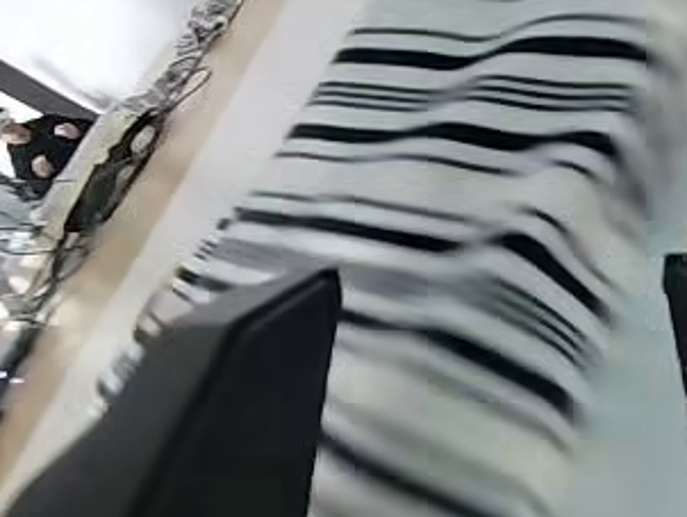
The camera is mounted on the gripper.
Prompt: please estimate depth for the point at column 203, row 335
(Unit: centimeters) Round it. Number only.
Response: 7

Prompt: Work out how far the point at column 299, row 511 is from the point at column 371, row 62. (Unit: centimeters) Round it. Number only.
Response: 15

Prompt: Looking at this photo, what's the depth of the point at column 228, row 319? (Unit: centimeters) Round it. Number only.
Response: 8

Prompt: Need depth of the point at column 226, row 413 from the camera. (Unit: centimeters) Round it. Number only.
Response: 7

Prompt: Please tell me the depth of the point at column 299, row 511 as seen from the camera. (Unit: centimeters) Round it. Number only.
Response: 9

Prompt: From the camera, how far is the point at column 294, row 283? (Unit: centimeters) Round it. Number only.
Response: 9

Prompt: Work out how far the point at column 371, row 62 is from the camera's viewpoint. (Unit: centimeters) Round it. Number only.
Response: 21

